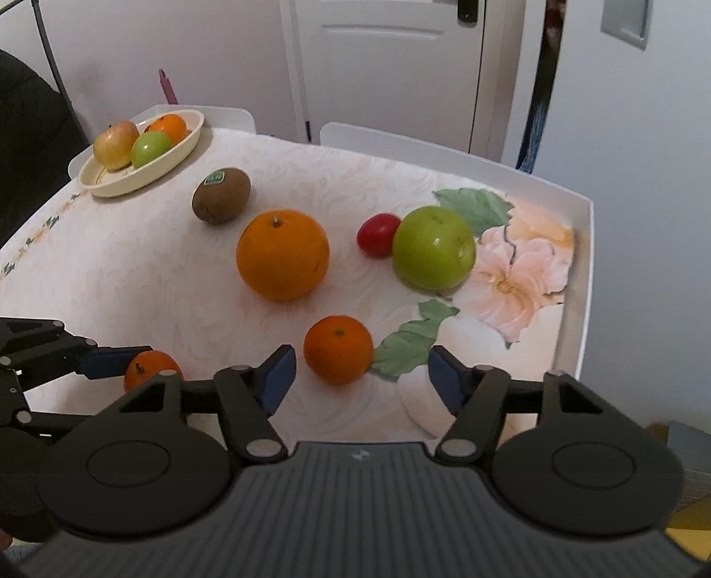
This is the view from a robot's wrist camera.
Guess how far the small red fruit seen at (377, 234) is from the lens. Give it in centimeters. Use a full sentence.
From where the picture was taken, the small red fruit seen at (377, 234) is about 22.5 cm away.
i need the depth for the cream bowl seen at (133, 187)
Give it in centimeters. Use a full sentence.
The picture puts the cream bowl seen at (133, 187) at a depth of 31.1 cm.
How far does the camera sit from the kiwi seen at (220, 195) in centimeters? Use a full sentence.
In this image, the depth of the kiwi seen at (220, 195) is roughly 25.1 cm.
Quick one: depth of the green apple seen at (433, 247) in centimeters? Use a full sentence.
The green apple seen at (433, 247) sits 18.9 cm from the camera.
